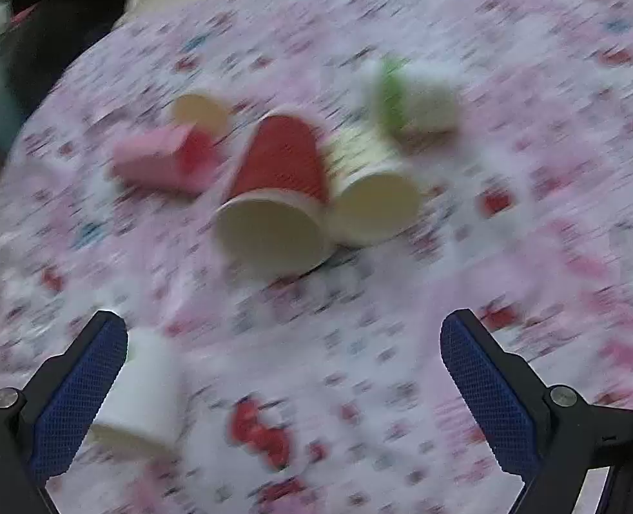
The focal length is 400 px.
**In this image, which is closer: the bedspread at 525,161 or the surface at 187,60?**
bedspread at 525,161

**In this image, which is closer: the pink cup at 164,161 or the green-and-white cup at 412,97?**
green-and-white cup

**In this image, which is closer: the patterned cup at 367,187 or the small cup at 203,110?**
patterned cup

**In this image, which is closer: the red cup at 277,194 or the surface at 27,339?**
red cup at 277,194

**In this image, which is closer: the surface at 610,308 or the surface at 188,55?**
surface at 610,308

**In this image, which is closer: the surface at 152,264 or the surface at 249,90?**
surface at 152,264

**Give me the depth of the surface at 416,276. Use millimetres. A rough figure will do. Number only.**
272

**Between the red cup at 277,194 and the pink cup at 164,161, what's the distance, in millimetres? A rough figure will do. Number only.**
168

